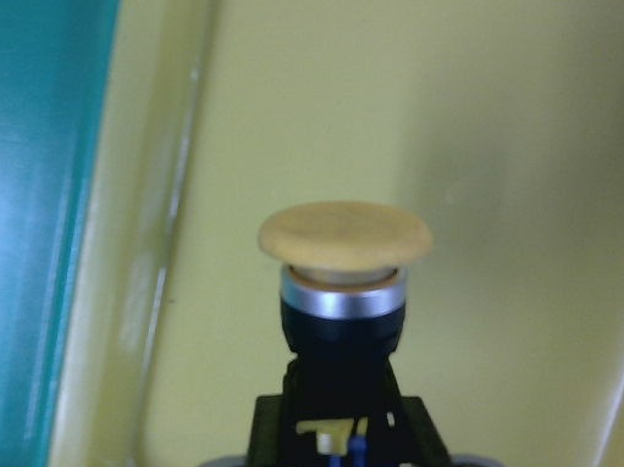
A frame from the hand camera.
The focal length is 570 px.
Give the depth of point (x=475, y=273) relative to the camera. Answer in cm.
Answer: Maybe 23.2 cm.
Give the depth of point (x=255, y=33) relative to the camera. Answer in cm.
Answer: Maybe 20.7 cm.
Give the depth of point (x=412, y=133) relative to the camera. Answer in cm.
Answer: Maybe 22.0 cm.
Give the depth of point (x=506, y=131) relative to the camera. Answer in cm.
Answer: Maybe 22.3 cm.
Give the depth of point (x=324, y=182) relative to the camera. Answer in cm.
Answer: Maybe 22.0 cm.
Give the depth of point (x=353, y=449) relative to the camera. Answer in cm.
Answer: Maybe 13.1 cm.
